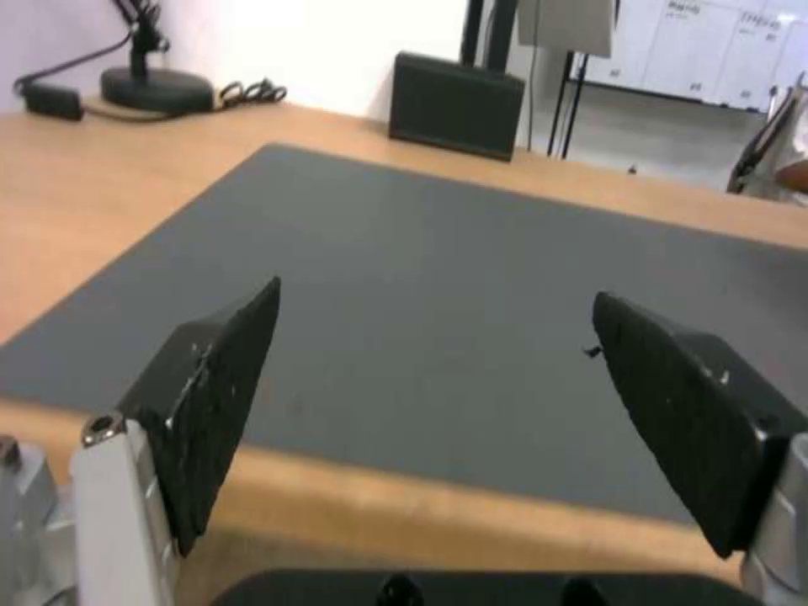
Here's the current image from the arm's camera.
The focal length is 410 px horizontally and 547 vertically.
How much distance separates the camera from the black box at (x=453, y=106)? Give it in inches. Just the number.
25.0

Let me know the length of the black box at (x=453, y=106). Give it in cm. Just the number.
19.8

